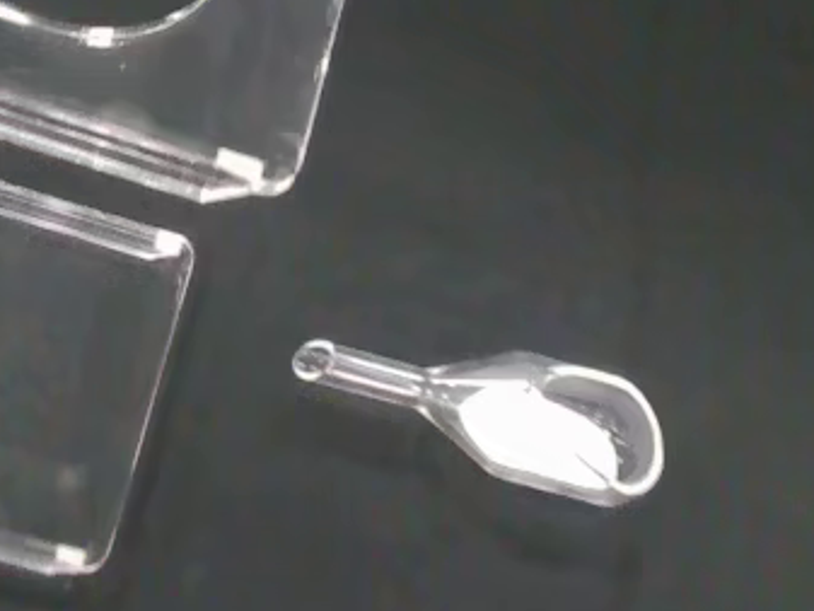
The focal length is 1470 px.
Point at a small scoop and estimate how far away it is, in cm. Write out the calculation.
Location: (556, 428)
Edge pixels: (296, 359), (663, 455)
Apparent size = sqrt((663 - 296)^2 + (455 - 359)^2) = 379 px
Physical size ≈ 10.7 cm
Distance = focal length * physical size / apparent size = 1470 * 10.7 / 379 = 41.5 cm
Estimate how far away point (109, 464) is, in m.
0.379
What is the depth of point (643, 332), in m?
0.450
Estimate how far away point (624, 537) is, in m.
0.413
